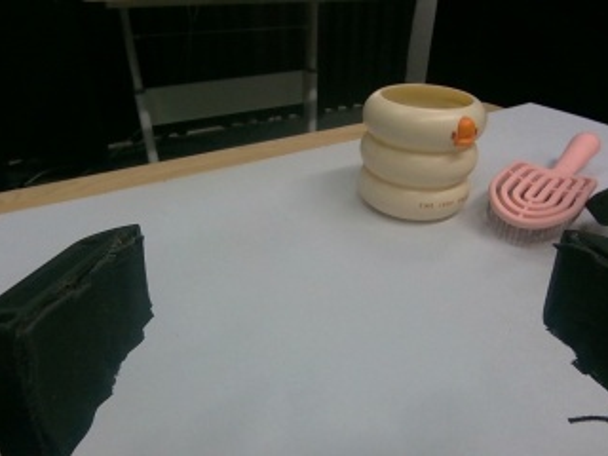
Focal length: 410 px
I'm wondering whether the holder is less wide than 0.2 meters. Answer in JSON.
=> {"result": true}
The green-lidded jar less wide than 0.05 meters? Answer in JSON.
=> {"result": null}
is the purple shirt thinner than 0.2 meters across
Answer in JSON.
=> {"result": null}
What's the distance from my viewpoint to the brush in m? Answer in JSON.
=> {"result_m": 0.352}
